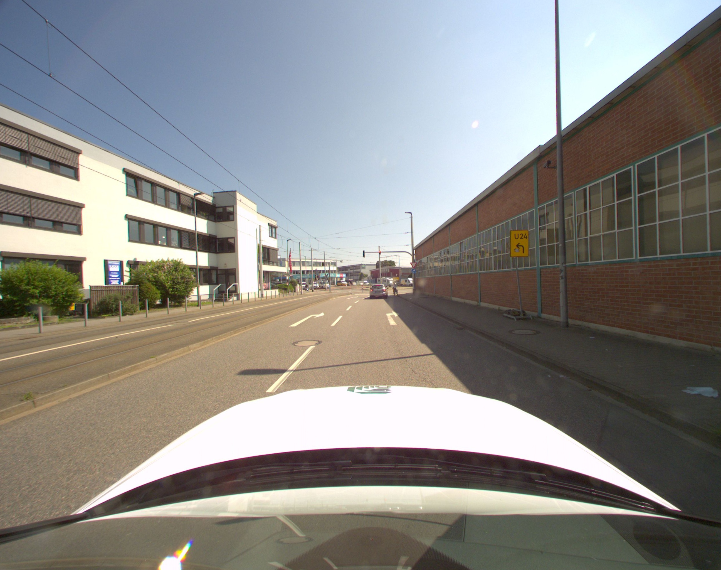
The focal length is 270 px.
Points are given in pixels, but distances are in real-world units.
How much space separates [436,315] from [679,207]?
8412mm

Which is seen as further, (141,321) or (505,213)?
(141,321)

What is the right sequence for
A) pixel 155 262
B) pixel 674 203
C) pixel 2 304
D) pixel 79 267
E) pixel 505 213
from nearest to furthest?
pixel 674 203, pixel 505 213, pixel 2 304, pixel 79 267, pixel 155 262

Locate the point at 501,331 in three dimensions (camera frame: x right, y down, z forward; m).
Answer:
(3.73, 1.31, 7.42)

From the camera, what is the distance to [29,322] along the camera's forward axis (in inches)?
469

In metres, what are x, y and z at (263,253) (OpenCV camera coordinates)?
(-16.06, -4.63, 42.41)

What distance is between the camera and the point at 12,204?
47.1ft

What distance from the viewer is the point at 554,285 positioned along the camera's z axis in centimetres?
829

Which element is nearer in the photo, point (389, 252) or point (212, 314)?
point (212, 314)

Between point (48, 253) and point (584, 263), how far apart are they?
85.0 feet

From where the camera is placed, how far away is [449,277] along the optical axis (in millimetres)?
19351

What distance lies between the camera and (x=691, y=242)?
4.90 metres

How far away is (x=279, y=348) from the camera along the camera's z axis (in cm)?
665

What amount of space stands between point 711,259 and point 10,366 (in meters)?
12.7

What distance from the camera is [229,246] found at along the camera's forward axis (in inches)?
1392

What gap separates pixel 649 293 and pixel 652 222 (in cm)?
139

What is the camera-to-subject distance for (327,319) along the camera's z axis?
1201 cm

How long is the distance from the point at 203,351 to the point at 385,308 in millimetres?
11275

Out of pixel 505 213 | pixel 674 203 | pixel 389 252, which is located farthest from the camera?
pixel 389 252

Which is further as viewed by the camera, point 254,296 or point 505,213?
point 254,296

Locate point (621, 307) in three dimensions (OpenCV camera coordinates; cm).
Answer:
(576, 54, 607)

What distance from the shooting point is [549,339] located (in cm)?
626

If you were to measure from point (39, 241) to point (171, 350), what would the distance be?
17434 millimetres
